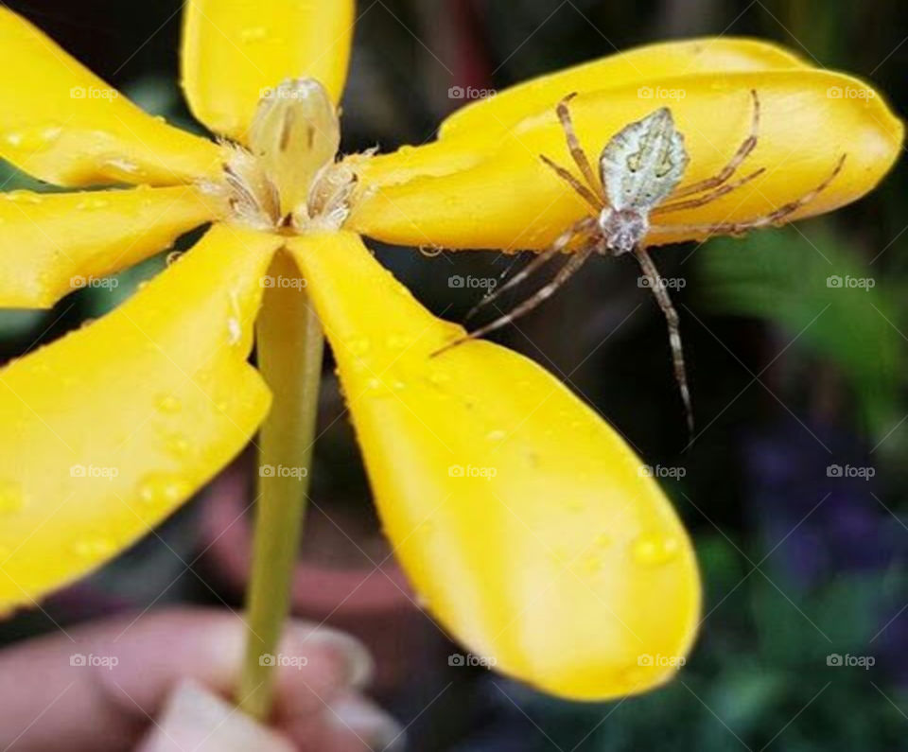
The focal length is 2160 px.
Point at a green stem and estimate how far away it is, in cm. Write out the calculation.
Position in the image: (278, 472)
Edge pixels: (259, 718), (293, 264)
Apparent span = sqrt((293 - 259)**2 + (718 - 264)**2) = 455 px
Physical span ~ 3.7 cm
Distance = focal length * physical span / apparent span = 2160 * 3.7 / 455 = 17.6 cm
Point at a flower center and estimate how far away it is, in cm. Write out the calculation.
Position in the image: (288, 164)
Edge pixels: (274, 228), (308, 78)
Apparent span = sqrt((308 - 274)**2 + (228 - 78)**2) = 154 px
Physical span ~ 1.3 cm
Distance = focal length * physical span / apparent span = 2160 * 1.3 / 154 = 18.2 cm
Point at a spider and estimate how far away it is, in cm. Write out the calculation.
Position in the image: (634, 206)
Edge pixels: (435, 354), (759, 127)
Apparent span = sqrt((759 - 435)**2 + (354 - 127)**2) = 396 px
Physical span ~ 3.4 cm
Distance = focal length * physical span / apparent span = 2160 * 3.4 / 396 = 18.5 cm
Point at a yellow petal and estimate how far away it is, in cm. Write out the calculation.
Position in the image: (504, 495)
Edge pixels: (300, 241), (659, 680)
Apparent span = sqrt((659 - 300)**2 + (680 - 241)**2) = 567 px
Physical span ~ 4.2 cm
Distance = focal length * physical span / apparent span = 2160 * 4.2 / 567 = 16.0 cm
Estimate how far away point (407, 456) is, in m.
0.163
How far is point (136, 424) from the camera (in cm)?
16.3
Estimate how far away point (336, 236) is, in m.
0.179
